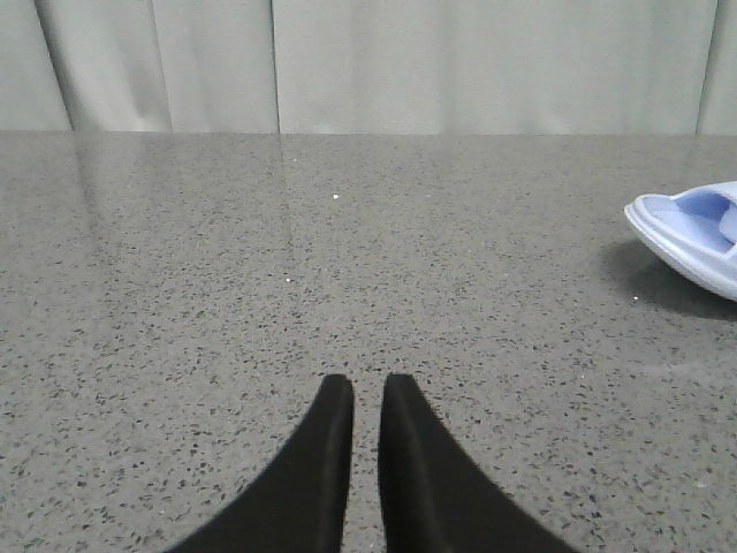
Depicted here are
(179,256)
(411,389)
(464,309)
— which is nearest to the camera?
(411,389)

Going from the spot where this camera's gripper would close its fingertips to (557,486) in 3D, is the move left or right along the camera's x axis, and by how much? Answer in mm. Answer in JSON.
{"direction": "right", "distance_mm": 65}

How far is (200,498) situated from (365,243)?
20.4 centimetres

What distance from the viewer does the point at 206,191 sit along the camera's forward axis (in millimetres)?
460

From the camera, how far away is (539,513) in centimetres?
18.6

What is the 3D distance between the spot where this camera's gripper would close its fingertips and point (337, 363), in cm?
14.2

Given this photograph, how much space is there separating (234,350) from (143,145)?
15.54 inches

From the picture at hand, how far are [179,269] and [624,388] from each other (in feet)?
0.811

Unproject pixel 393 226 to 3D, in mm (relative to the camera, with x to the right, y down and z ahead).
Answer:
(17, -19, 395)

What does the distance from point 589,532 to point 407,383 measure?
114 mm

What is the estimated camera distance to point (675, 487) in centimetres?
19.5

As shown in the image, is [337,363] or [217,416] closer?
[217,416]

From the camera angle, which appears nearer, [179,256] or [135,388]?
[135,388]

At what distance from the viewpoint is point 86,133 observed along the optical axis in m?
0.634

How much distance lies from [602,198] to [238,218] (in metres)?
0.273

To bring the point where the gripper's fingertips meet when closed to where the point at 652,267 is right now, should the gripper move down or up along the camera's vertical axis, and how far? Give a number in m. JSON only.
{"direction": "up", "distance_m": 0.025}

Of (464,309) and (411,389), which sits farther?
(464,309)

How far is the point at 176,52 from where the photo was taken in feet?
1.937

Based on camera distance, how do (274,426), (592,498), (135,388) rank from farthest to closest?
(135,388), (274,426), (592,498)

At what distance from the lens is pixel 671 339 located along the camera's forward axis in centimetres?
27.0

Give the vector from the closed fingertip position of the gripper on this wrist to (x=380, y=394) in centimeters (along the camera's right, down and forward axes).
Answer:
(0.5, 2.6, 12.2)

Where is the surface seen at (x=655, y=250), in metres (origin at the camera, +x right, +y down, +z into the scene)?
(0.147, -0.002, 0.294)

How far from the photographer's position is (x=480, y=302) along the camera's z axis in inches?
11.92

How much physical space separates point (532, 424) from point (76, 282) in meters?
0.258

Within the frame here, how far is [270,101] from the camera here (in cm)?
60.7

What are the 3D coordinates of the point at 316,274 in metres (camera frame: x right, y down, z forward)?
(-0.031, 0.012, 0.331)

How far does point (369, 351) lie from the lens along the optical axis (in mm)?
264
